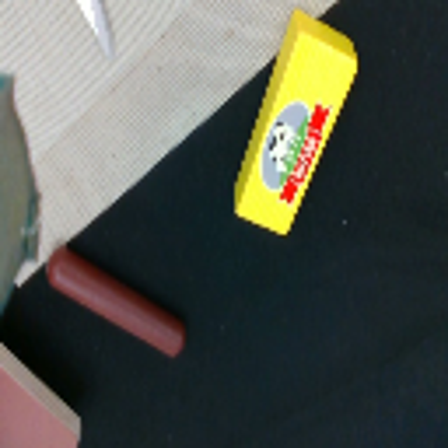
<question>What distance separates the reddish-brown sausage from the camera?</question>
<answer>Looks like 11.4 inches.</answer>
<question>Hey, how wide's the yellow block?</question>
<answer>My estimate is 1.5 inches.</answer>
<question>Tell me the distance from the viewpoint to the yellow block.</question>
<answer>It's 8.4 inches away.</answer>
